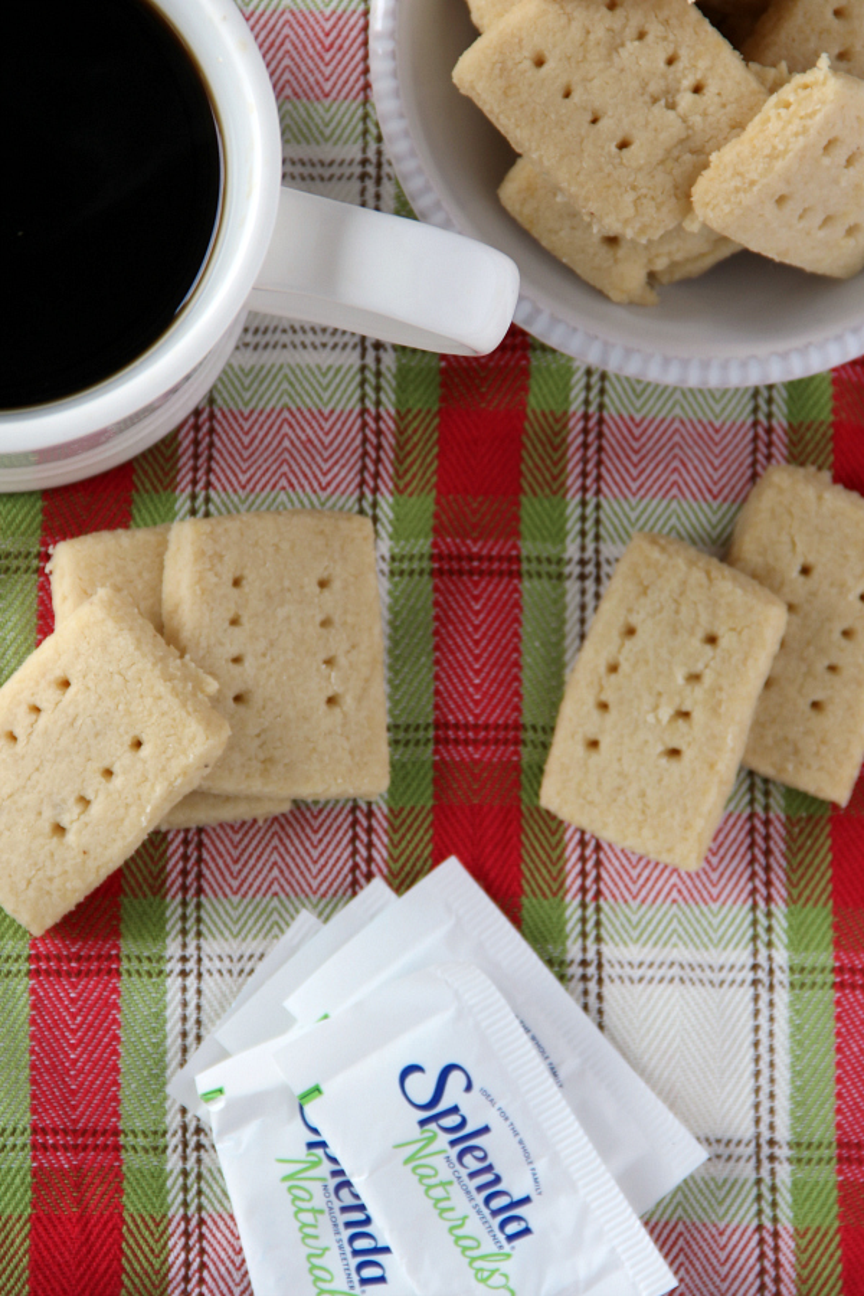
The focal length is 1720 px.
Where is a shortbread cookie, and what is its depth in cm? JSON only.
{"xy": [661, 700], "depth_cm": 28.0}
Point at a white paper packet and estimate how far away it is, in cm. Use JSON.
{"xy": [539, 1010], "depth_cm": 28.5}
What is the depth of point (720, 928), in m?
0.290
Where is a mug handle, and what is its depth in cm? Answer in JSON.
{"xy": [383, 278], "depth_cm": 22.1}
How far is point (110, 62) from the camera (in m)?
0.228
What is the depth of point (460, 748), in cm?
28.9
